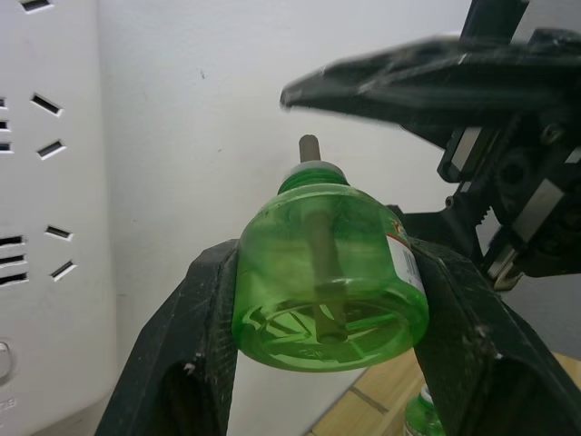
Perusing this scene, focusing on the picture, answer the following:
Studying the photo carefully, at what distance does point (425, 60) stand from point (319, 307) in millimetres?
61

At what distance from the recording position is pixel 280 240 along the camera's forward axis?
0.077 metres

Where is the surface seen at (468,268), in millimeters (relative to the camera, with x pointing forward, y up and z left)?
(74, -12, -37)

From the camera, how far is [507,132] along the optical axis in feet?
0.330

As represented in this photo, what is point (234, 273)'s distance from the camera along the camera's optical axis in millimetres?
81

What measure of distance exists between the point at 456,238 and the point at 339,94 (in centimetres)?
7.6

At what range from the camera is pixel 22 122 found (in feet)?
0.360

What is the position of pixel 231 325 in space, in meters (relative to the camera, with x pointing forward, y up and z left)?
(0.073, -0.023, 0.012)

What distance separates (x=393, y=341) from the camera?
78 mm

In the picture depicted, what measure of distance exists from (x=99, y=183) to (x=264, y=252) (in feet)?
0.319

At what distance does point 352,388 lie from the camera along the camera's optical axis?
396 millimetres

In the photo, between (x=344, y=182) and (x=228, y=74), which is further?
(x=228, y=74)

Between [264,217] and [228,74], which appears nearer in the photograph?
[264,217]

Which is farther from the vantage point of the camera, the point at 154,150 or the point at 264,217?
the point at 154,150

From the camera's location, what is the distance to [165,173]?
0.201 m

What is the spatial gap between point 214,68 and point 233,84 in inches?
0.64

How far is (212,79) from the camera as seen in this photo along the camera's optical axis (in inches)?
8.50

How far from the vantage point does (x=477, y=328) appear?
60 mm

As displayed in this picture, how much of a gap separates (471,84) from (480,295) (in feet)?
0.166

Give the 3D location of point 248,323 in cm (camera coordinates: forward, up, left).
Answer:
(7.1, -2.2, 0.8)

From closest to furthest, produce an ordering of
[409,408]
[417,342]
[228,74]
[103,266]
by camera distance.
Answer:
[417,342] < [103,266] < [228,74] < [409,408]

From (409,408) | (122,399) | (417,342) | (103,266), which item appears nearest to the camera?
(122,399)
